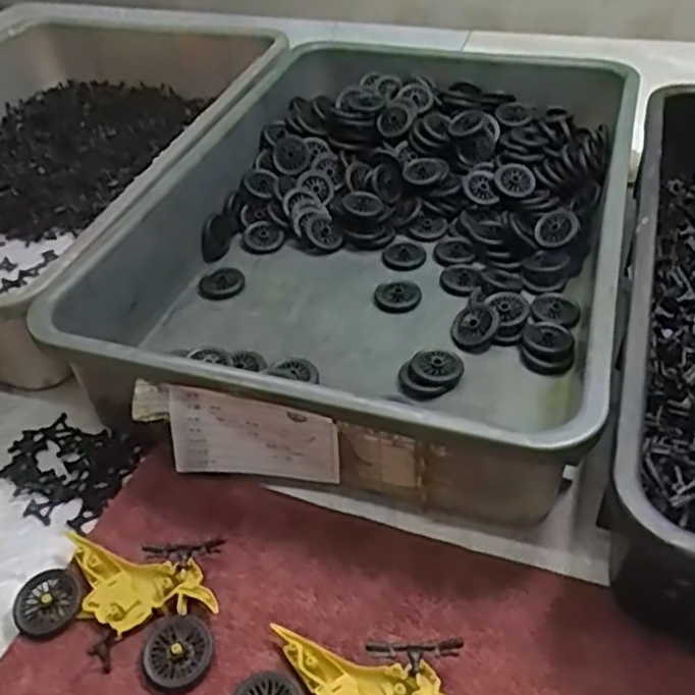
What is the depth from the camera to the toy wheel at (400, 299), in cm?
60.7
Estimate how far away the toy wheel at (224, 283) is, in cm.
63.5
